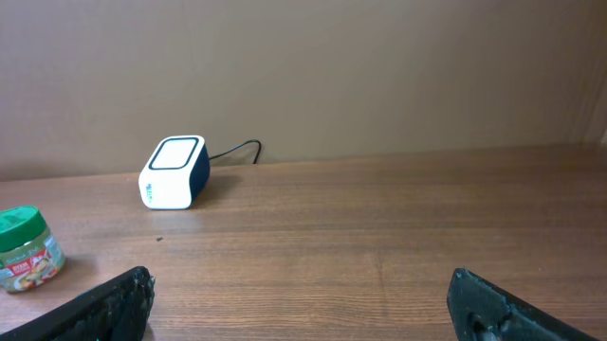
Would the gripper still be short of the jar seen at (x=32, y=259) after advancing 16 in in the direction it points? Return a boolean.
False

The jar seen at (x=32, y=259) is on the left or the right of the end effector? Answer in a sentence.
In this image, the jar seen at (x=32, y=259) sits on the gripper's left.

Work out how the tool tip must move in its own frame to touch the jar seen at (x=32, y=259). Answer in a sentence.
The fingertips will meet the jar seen at (x=32, y=259) after a gripper-frame move of 12.4 in left, 6.8 in down and 8.1 in forward.

